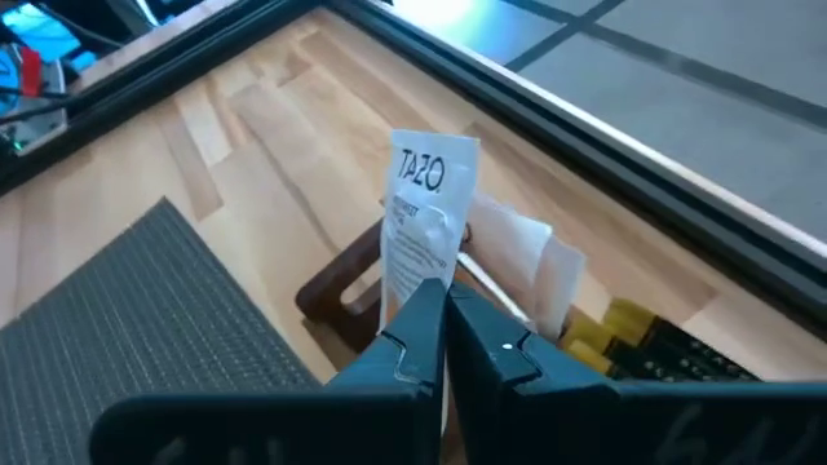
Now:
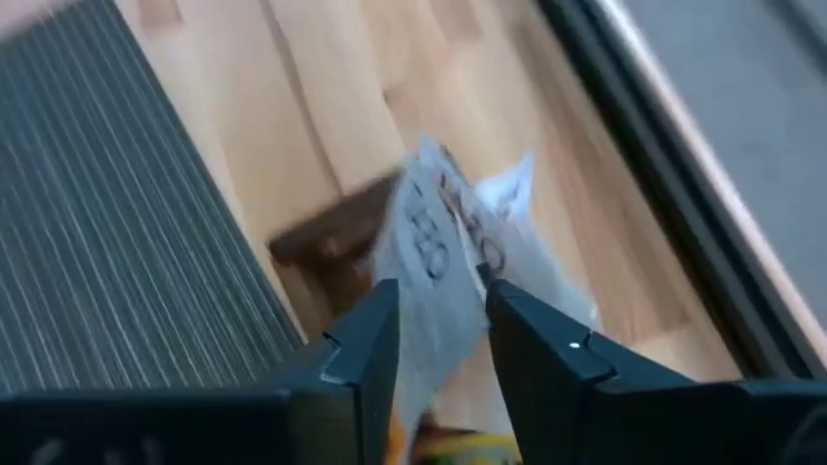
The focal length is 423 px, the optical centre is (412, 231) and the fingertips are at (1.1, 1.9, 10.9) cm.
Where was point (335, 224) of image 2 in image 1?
[346, 266]
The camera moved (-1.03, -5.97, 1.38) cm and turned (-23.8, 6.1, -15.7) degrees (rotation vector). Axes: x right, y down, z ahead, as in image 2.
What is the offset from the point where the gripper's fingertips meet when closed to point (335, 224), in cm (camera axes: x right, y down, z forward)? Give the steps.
In image 1: (346, 266)
Lens distortion: small
With the camera's turn undone = (346, 266) rotated by (23.8, -6.1, 15.7) degrees = (311, 57)
Disparity in y = 57 - 224 = -167 px
Pixels from centre = 57 - 231 = -174 px
Depth = (focal length * move down - pixels from centre * move ahead) / disparity = (423 * (-5.97) - (-174) * 1.38) / (-167) = (-2525.31 - (-240.12)) / (-167) = -2285.19 / (-167) = 13.7 cm
Right of the camera = (x - centre x) * depth / focal length = (335 - 412) * 13.7 / 423 = -2.5 cm
Down from the camera = (y - centre y) * depth / focal length = (224 - 231) * 13.7 / 423 = -0.2 cm
From the fingertips = (right, down, depth) - fingertips = (-2.5, -0.2, 13.7) - (1.1, 1.9, 10.9) = (-3.6, -2.1, 2.8) cm
Would closing now pinch that exact spot? no
